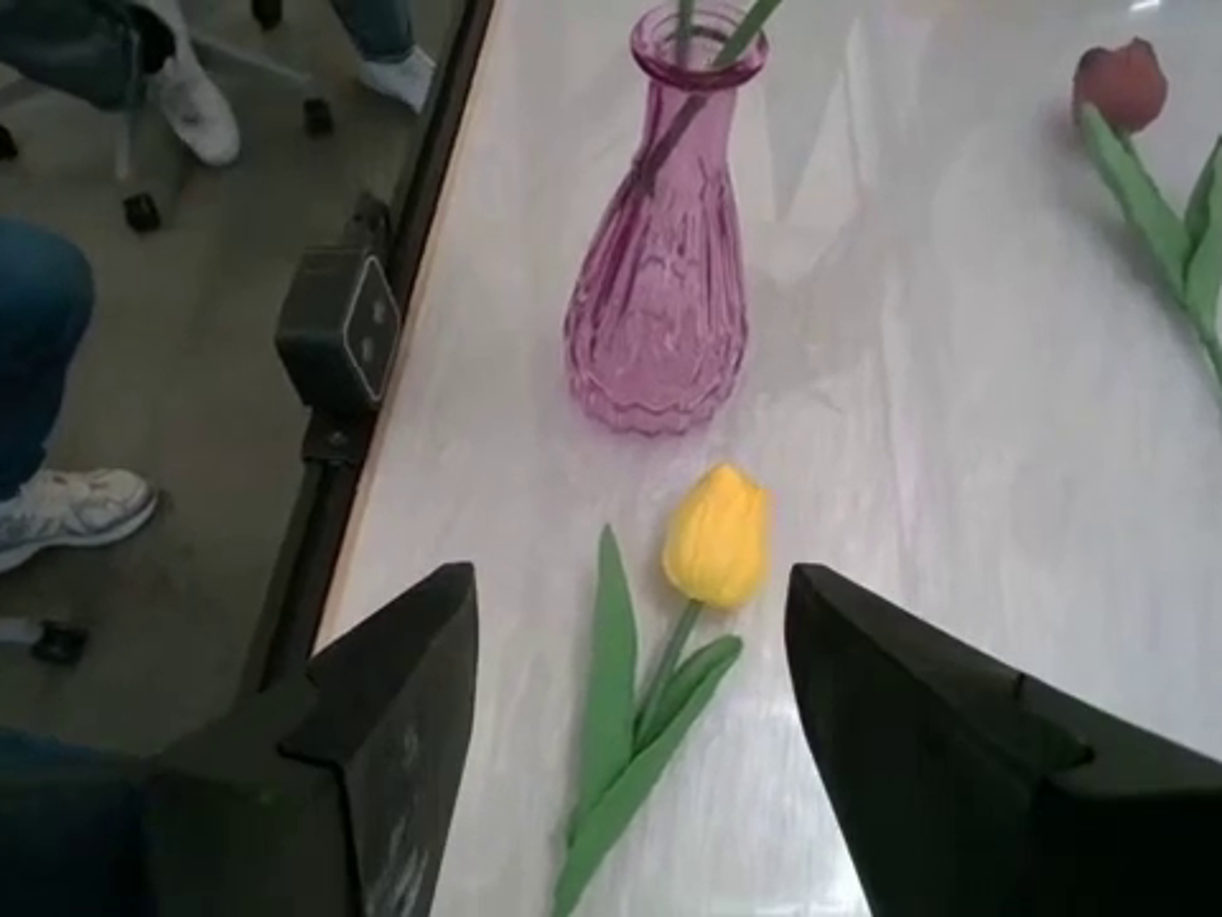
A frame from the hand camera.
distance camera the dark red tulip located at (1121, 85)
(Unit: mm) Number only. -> 386
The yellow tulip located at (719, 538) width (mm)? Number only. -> 35
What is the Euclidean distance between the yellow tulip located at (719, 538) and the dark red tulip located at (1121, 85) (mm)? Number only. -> 317
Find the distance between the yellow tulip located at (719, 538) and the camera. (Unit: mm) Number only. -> 274
